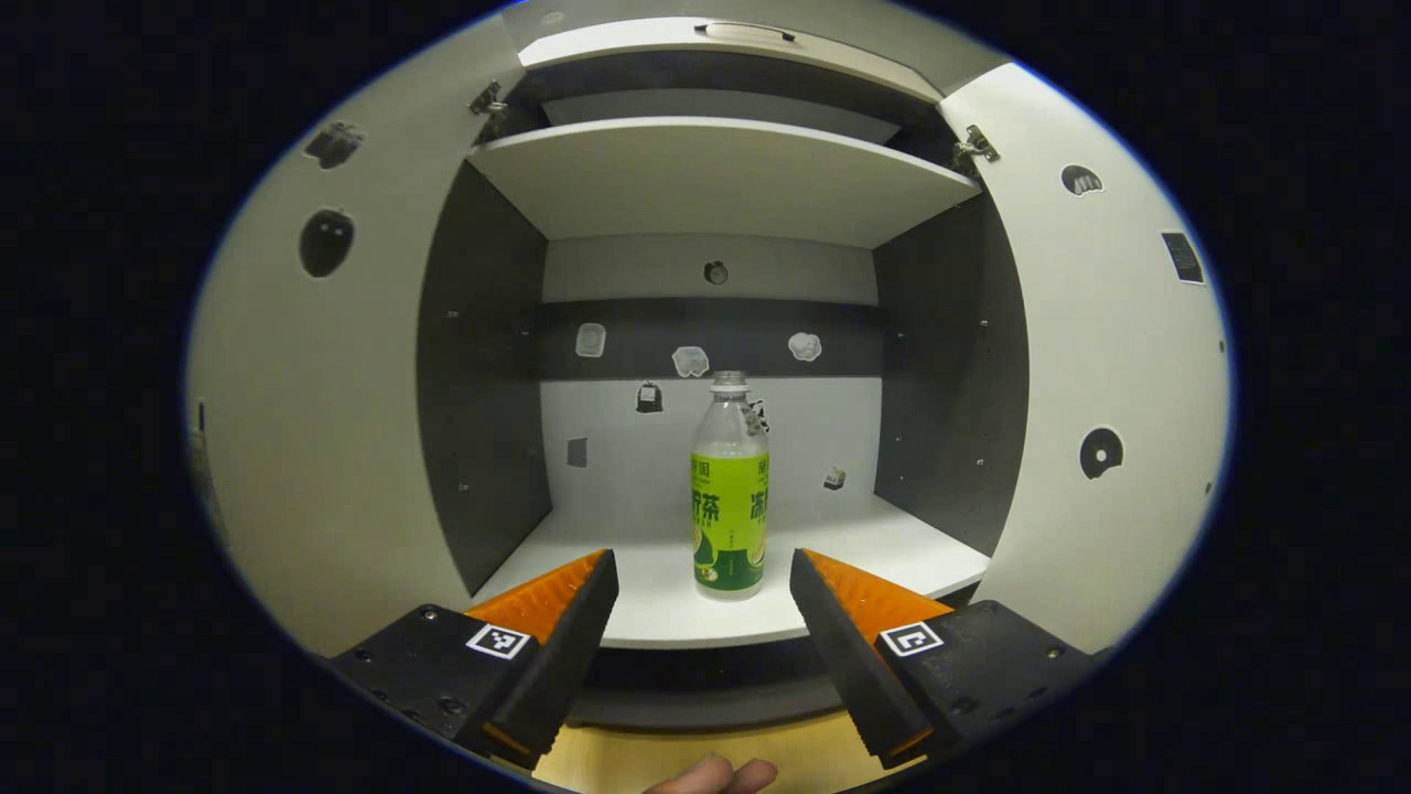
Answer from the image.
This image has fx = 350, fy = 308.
Side to side, the width of the green label is about 5.4cm.
The camera is separated from the green label by 24.0cm.
